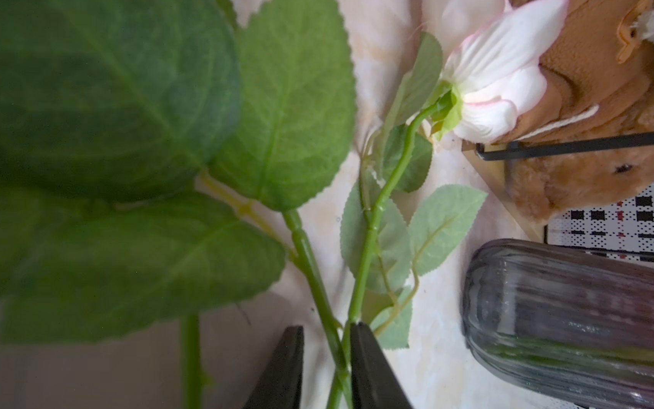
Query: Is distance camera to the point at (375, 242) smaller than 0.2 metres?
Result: Yes
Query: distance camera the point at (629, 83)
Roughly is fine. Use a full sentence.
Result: The camera is separated from the point at (629, 83) by 18 centimetres.
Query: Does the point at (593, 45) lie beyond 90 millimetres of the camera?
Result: Yes
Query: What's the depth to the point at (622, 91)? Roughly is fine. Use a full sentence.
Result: Seen from the camera, the point at (622, 91) lies at a depth of 18 centimetres.
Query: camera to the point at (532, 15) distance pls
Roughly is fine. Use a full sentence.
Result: From the lens, the point at (532, 15) is about 11 centimetres away.
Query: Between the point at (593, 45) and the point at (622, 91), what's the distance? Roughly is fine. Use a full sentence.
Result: Taking depth into account, the point at (593, 45) and the point at (622, 91) are 5 centimetres apart.
